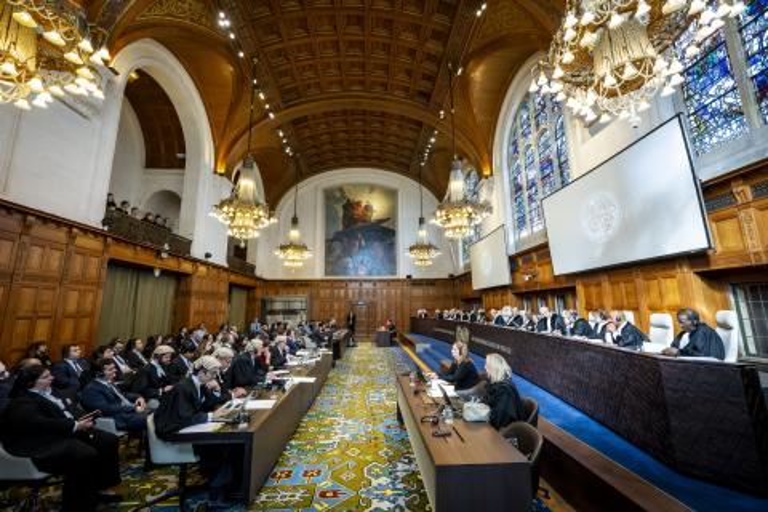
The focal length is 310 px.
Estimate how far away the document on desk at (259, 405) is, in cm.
354.2
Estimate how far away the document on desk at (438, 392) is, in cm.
393.9
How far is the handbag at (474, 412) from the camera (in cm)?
288.7
